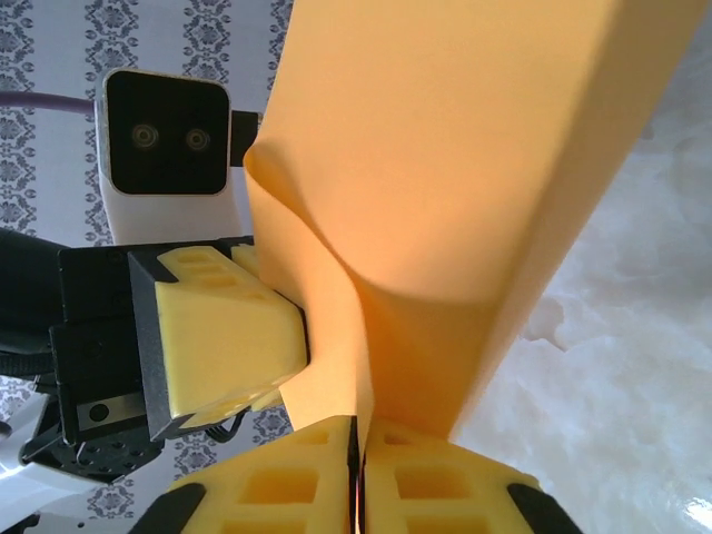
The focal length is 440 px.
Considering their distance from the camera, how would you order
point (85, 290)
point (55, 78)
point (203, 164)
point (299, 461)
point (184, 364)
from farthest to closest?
1. point (55, 78)
2. point (203, 164)
3. point (85, 290)
4. point (184, 364)
5. point (299, 461)

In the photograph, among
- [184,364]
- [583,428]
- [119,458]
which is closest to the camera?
[184,364]

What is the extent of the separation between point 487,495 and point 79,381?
0.14 metres

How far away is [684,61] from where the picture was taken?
175 millimetres

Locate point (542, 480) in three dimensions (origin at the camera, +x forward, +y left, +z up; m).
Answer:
(0.244, -0.105, -0.117)

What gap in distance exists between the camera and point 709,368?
16.4cm

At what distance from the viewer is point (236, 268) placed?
128 mm

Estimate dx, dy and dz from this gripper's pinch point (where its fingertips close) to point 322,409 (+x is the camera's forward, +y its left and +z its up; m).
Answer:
(0.015, 0.009, 0.001)

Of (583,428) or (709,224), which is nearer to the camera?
(709,224)

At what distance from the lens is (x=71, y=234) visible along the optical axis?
0.66 meters

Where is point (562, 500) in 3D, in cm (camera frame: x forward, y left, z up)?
(23.0, -11.0, -12.1)

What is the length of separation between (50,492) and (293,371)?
0.881 feet

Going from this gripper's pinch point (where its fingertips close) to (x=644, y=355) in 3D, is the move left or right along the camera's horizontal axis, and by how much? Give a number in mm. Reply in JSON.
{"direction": "right", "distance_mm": 125}

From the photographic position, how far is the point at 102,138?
14.7cm

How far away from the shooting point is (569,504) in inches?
8.91

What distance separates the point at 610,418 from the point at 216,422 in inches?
7.01

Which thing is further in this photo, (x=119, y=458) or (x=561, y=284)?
(x=119, y=458)

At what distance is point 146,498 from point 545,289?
707mm

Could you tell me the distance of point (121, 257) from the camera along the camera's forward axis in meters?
0.15

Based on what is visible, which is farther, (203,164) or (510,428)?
(510,428)

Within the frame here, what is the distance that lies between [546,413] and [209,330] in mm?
208

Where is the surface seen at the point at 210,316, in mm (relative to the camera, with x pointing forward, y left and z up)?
(106, 35, -11)

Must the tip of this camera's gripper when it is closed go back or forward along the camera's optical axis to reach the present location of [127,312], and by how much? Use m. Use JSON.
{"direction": "forward", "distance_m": 0.059}

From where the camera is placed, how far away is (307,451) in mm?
74

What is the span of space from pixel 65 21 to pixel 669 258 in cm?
79.6

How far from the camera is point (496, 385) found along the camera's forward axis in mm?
288

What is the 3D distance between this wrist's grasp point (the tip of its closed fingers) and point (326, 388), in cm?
1.6
